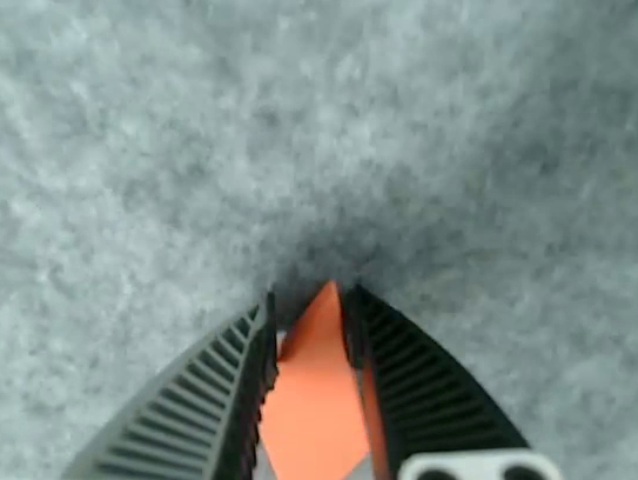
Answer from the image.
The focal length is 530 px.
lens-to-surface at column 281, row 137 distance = 4 in
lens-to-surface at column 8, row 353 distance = 5 in
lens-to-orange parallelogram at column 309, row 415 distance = 5 in
